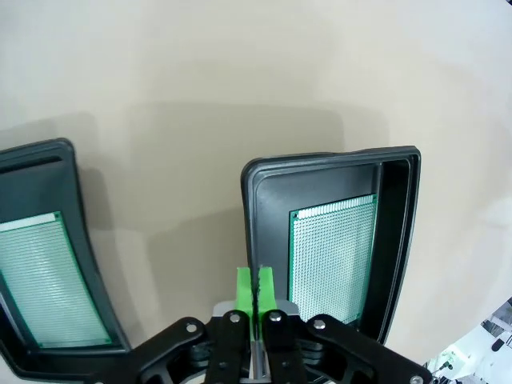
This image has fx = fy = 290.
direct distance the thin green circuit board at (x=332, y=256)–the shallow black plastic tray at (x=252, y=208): 87 mm
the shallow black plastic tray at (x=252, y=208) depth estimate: 126 mm
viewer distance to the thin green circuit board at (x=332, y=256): 185 mm
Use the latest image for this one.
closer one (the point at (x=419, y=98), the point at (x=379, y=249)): The point at (x=379, y=249)
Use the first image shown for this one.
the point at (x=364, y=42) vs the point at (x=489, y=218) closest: The point at (x=364, y=42)
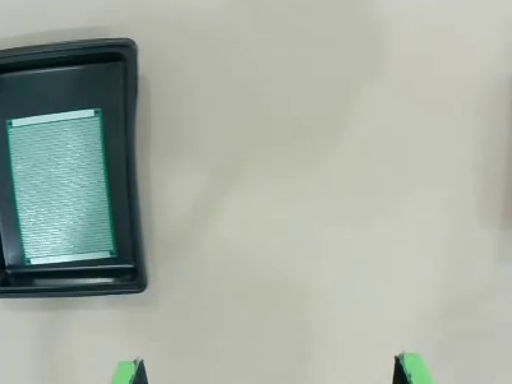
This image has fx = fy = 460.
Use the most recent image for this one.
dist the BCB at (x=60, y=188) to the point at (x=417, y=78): 318 mm
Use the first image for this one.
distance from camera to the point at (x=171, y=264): 206 mm
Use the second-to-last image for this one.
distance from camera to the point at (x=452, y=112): 256 mm
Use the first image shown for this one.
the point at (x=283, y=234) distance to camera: 166 mm
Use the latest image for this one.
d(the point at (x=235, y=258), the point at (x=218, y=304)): 44 mm
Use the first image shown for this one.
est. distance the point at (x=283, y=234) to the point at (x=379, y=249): 79 mm
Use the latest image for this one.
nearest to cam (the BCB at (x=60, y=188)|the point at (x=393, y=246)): The BCB at (x=60, y=188)
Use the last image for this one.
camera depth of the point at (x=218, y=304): 387 mm
